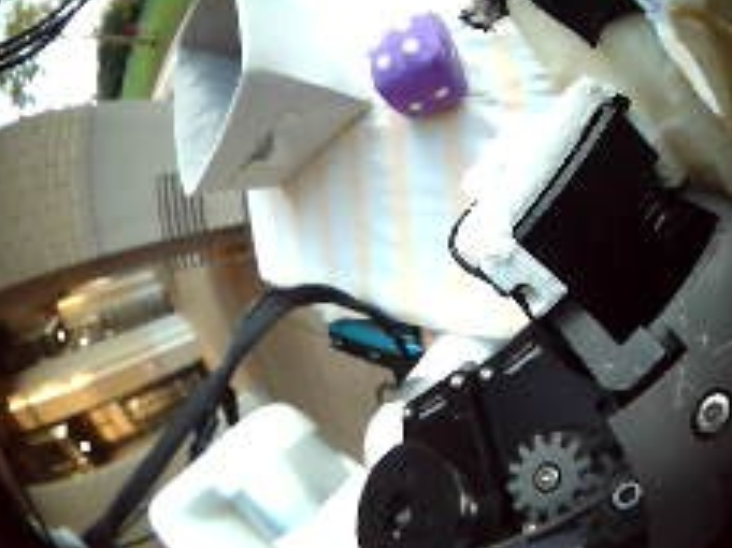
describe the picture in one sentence A tilted wrist-camera view of a black and grey gripper mechanism over a striped surface holding a dotted die and a white open container, with a dark cable and a bright window area nearby.
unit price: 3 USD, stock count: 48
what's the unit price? 3 USD
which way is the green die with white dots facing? The die with white dots is purple, not green.
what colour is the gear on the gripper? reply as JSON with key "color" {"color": "grey"}
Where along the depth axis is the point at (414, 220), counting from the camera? 265 millimeters.
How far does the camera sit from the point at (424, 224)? It's about 259 millimeters away.
